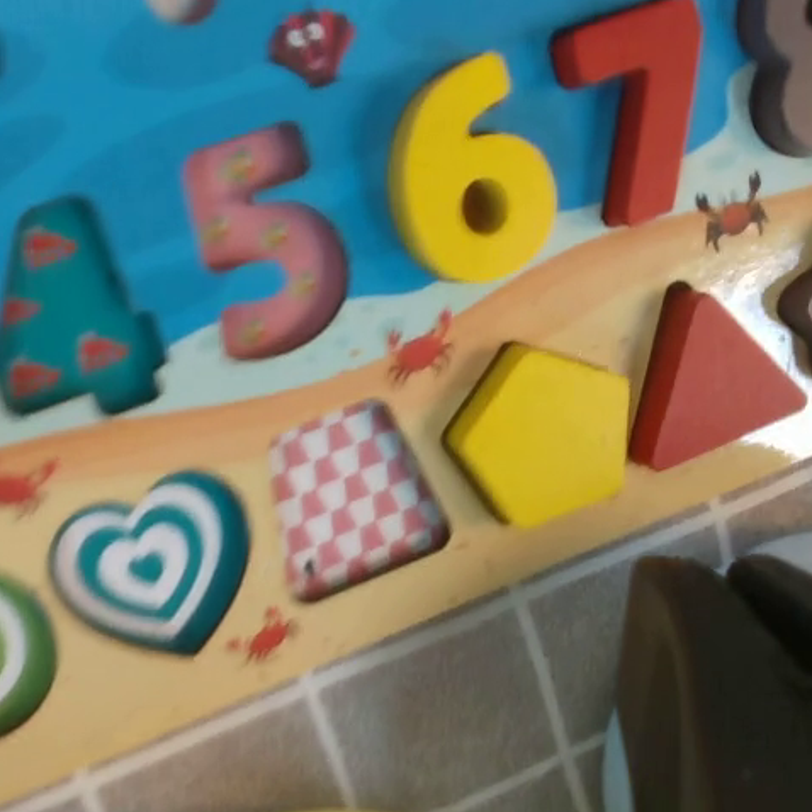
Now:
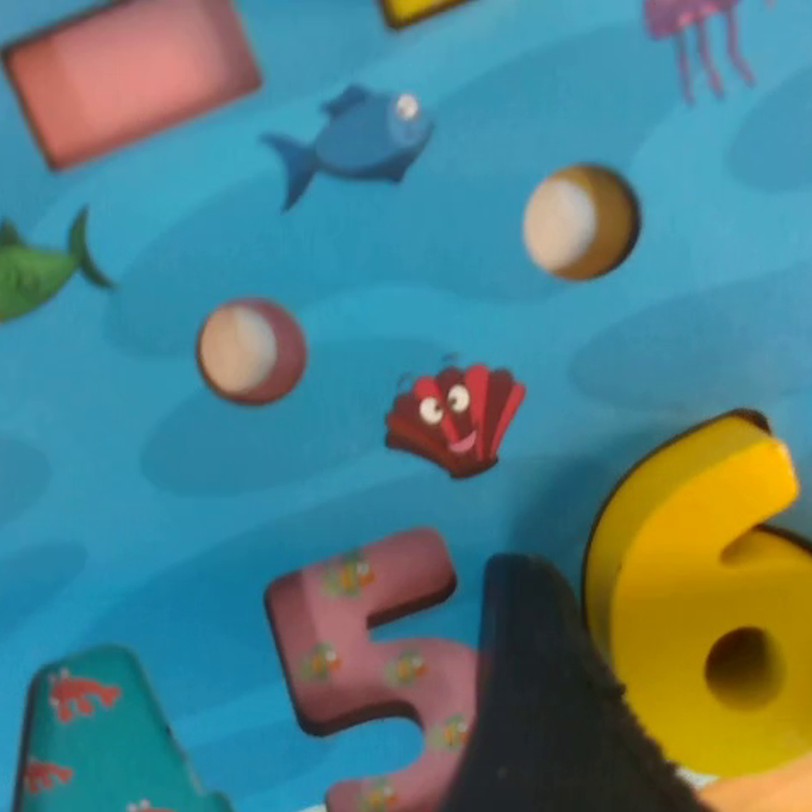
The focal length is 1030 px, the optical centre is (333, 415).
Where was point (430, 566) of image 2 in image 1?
[293, 151]
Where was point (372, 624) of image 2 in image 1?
[254, 191]
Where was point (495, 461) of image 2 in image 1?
[335, 76]
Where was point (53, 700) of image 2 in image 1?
[29, 249]
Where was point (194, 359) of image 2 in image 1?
out of view
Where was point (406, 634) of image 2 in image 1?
[278, 200]
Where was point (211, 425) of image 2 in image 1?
[151, 39]
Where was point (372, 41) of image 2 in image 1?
out of view
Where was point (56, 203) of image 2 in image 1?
out of view
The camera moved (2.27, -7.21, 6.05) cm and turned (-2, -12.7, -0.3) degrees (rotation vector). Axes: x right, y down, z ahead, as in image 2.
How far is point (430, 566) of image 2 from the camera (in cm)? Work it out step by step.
Match in image 1: (293, 151)
Lens distortion: small
With the camera's turn undone = (293, 151) rotated by (2, 12.7, 0.3) degrees = (526, 108)
Shift in y = 108 - 566 = -458 px
Pixels from centre = 108 - 415 = -307 px
Depth = (focal length · move down - pixels from centre · move ahead) / shift = (1030 · (-7.21) - (-307) · 6.05) / (-458) = (-7426.3 - (-1857.35)) / (-458) = -5568.95 / (-458) = 12.2 cm
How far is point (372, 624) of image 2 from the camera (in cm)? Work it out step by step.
Match in image 1: (254, 191)
Lens distortion: small
With the camera's turn undone = (254, 191) rotated by (2, 12.7, 0.3) degrees = (485, 151)
Shift in y = 151 - 624 = -473 px
Pixels from centre = 151 - 415 = -264 px
Depth = (focal length · move down - pixels from centre · move ahead) / shift = (1030 · (-7.21) - (-264) · 6.05) / (-473) = (-7426.3 - (-1597.2)) / (-473) = -5829.1 / (-473) = 12.3 cm
